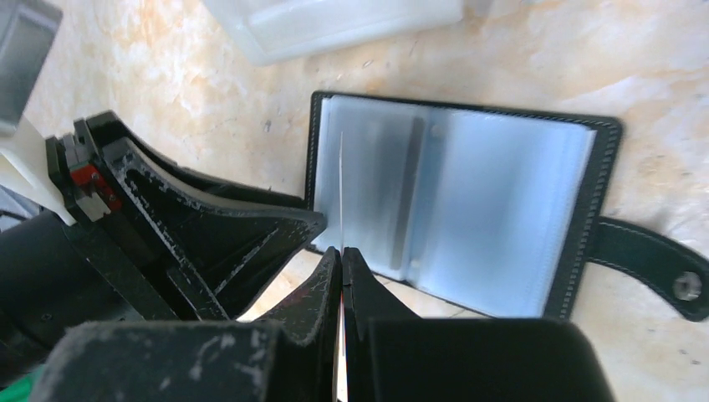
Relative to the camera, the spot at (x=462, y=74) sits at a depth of 7.1 in.
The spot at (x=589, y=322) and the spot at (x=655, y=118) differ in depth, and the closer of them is the spot at (x=655, y=118).
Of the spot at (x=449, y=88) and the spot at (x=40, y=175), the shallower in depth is the spot at (x=40, y=175).
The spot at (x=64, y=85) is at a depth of 15.7 in.
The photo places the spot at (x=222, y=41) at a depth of 10.3 in.
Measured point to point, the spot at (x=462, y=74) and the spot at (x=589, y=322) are 5.2 in apart.
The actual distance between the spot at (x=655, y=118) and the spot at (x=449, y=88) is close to 3.4 in.
